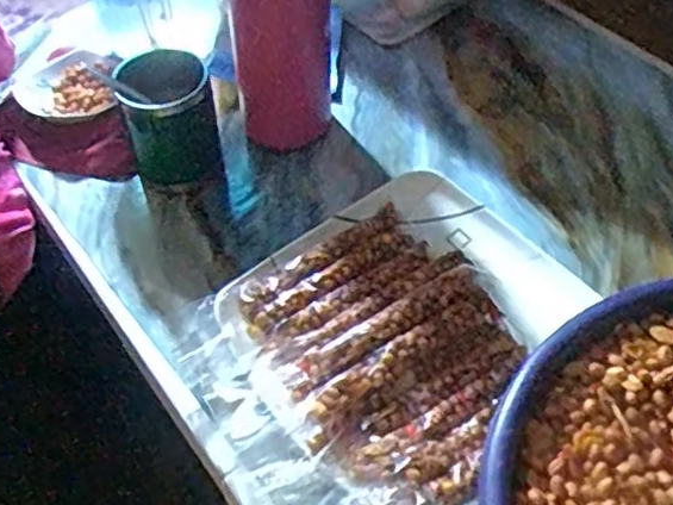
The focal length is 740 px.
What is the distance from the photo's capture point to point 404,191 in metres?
0.666

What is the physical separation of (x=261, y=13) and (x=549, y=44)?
0.321 m

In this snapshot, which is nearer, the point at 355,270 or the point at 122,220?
the point at 355,270

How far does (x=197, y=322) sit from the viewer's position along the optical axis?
56.5 centimetres

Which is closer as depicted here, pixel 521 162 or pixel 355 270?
pixel 355 270

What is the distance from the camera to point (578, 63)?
2.504 ft

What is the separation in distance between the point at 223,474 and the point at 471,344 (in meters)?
0.207

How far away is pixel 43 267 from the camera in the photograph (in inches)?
26.81

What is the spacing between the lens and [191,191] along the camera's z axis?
27.36 inches

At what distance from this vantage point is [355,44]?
0.811 meters

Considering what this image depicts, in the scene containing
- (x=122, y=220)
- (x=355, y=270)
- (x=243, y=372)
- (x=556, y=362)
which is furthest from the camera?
(x=122, y=220)

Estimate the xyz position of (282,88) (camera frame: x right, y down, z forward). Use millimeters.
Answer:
(-53, -161, 723)

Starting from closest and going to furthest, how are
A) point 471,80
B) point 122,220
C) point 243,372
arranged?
point 243,372
point 122,220
point 471,80

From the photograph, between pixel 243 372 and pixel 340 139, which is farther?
pixel 340 139

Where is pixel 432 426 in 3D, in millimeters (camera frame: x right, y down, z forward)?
(69, 124, 526)

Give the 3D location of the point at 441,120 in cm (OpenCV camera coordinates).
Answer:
(10.7, -13.4, 75.3)

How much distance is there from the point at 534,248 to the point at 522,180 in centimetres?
9.0

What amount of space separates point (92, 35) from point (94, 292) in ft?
1.061

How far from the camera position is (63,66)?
76.8 centimetres

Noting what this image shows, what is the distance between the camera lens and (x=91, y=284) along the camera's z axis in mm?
655

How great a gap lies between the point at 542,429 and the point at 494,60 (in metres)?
0.451

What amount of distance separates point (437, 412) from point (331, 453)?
85mm

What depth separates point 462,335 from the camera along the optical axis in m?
0.559
